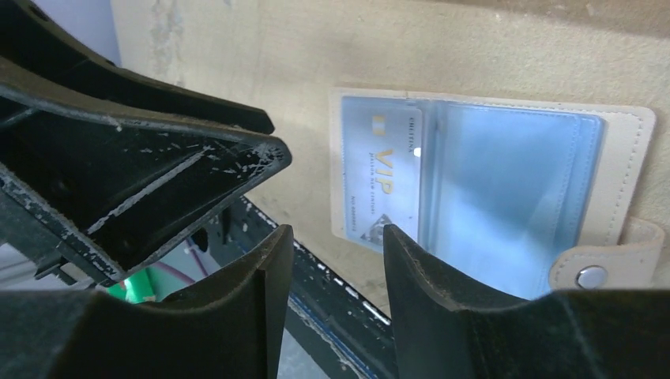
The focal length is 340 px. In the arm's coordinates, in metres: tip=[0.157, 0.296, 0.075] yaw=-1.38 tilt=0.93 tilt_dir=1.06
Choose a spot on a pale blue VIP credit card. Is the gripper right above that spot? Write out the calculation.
Pale blue VIP credit card: pixel (382, 121)
Spot straight below the gripper: (417, 196)
Offset right in the image ≈ -0.027 m
Offset up in the image ≈ 0.038 m
Image right, in the arm's axes = (cos(yaw), sin(yaw)) = (cos(-1.38), sin(-1.38)) = (0.190, -0.982)
Image up, in the arm's axes = (-sin(yaw), cos(yaw)) = (0.982, 0.190)
Move = offset right * image right + offset up * image up = -0.027 * (0.190, -0.982) + 0.038 * (0.982, 0.190) = (0.032, 0.034) m
New position = tip + move = (0.157, 0.296) + (0.032, 0.034) = (0.189, 0.330) m
Length of the move = sqrt(0.032^2 + 0.034^2) = 0.047 m
Lined up (within 0.02 m)? 0.047 >= 0.02, so no
